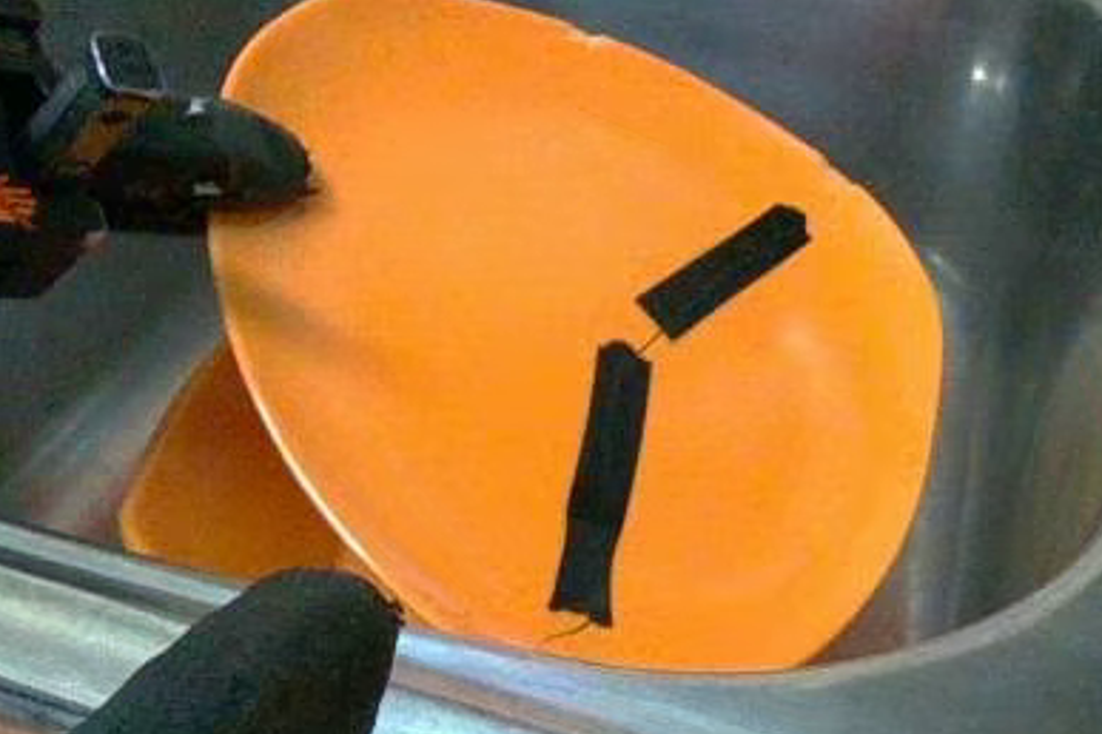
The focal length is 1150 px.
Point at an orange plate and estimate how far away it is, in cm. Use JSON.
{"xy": [519, 166], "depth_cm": 36.0}
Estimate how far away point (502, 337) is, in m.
0.325
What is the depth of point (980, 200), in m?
0.443
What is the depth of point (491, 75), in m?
0.365
